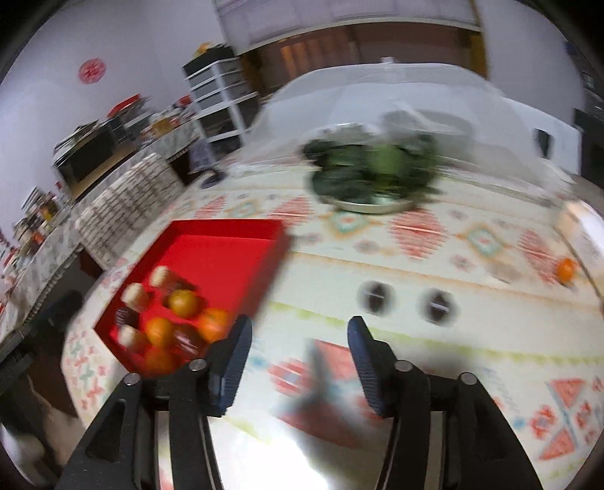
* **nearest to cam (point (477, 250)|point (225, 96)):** point (477, 250)
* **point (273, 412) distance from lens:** 16 centimetres
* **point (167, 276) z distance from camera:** 28 centimetres
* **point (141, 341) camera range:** 22 centimetres
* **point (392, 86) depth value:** 35 centimetres
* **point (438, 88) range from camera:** 29 centimetres
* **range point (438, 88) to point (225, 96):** 129 centimetres
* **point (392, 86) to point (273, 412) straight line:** 55 centimetres
